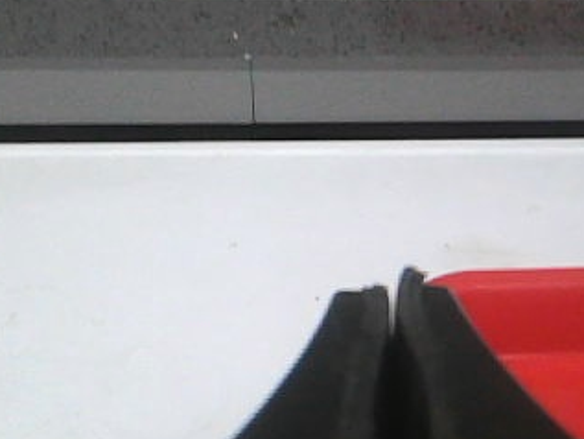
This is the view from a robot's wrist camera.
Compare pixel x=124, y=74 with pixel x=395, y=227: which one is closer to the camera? Pixel x=395, y=227
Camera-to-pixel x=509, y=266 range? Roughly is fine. Approximately 45 cm
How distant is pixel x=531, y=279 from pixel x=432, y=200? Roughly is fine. Approximately 13 cm
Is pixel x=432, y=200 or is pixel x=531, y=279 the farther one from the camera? Pixel x=432, y=200
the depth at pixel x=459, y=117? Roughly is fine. Approximately 57 cm
